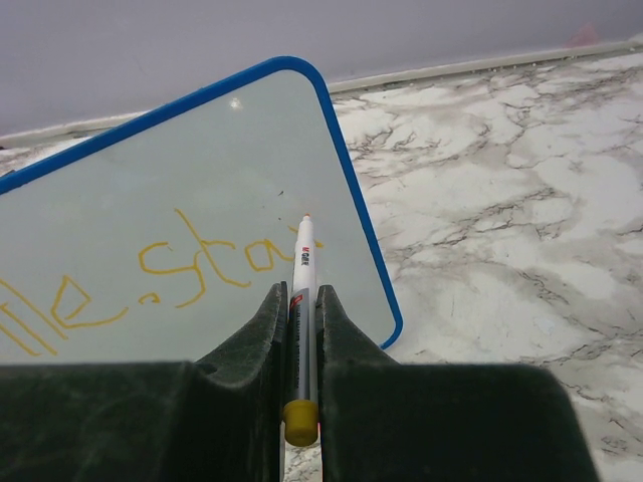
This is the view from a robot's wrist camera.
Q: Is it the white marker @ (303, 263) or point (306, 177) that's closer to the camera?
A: the white marker @ (303, 263)
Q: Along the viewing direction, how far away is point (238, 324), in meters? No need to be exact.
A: 0.24 meters
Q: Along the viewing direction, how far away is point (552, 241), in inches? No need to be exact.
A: 13 inches
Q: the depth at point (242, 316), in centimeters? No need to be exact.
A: 24 centimeters
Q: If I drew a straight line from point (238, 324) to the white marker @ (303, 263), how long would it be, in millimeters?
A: 95 millimeters
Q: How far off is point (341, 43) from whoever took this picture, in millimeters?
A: 489 millimeters
